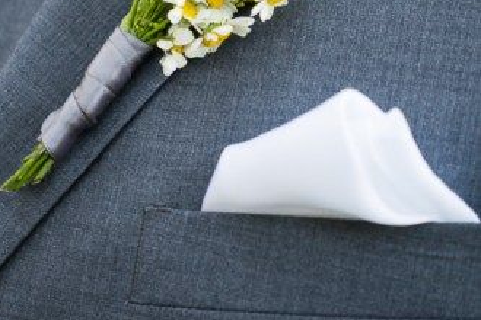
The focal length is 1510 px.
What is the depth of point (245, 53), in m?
0.441
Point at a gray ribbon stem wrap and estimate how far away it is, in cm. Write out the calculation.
Location: (94, 92)
Edges: (47, 150), (136, 38)
Size in pixels = √((136 − 47)² + (150 − 38)²) = 143 px
Real size ≈ 4.1 cm
Distance from the camera = focal length × real size ÷ size in pixels = 1510 × 4.1 ÷ 143 = 43.3 cm
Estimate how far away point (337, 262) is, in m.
0.413
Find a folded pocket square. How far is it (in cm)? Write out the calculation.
Location: (334, 170)
Edges: (217, 165), (477, 217)
Size in pixels = √((477 − 217)² + (217 − 165)²) = 265 px
Real size ≈ 7.1 cm
Distance from the camera = focal length × real size ÷ size in pixels = 1510 × 7.1 ÷ 265 = 40.5 cm
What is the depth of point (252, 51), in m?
0.441
